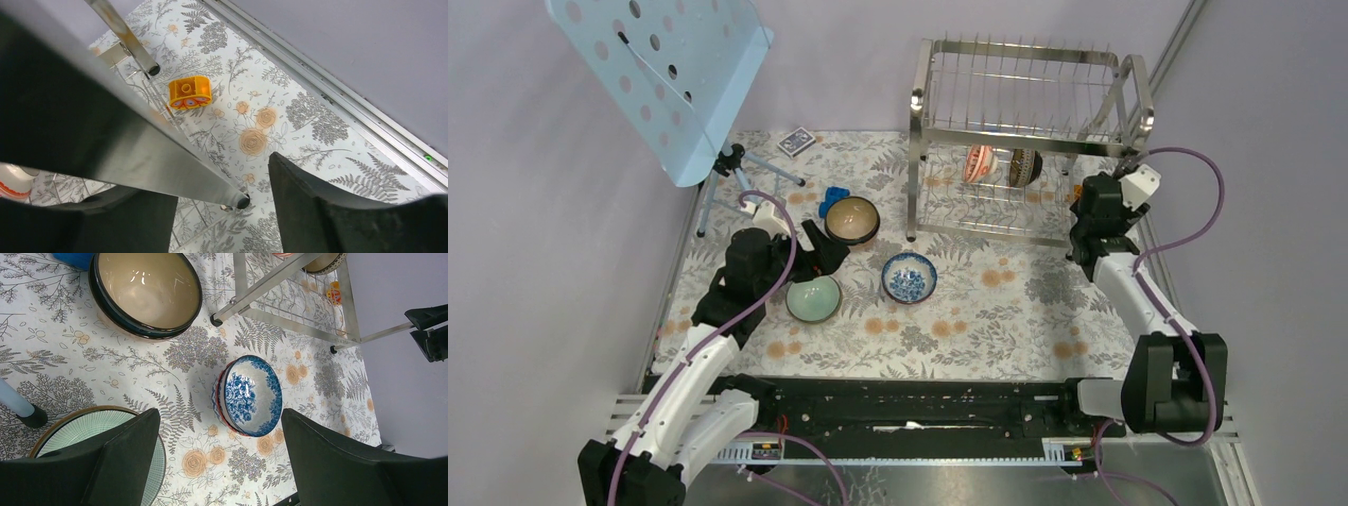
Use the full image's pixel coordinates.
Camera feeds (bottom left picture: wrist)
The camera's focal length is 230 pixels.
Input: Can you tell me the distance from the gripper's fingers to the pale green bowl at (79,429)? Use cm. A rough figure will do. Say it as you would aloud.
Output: fourteen centimetres
